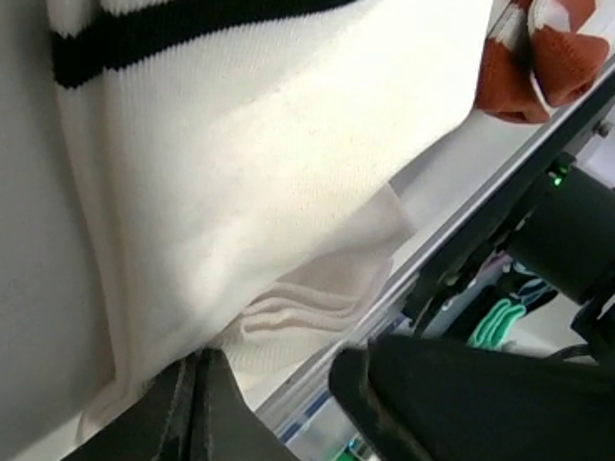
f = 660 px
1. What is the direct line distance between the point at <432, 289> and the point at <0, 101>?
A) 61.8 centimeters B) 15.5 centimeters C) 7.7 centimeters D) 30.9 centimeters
D) 30.9 centimeters
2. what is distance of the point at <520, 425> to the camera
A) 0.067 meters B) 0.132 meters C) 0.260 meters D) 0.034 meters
B) 0.132 meters
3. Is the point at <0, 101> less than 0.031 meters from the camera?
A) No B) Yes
A) No
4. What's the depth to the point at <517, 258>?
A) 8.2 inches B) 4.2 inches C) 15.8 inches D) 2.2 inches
C) 15.8 inches
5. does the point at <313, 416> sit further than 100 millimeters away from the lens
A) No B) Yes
B) Yes
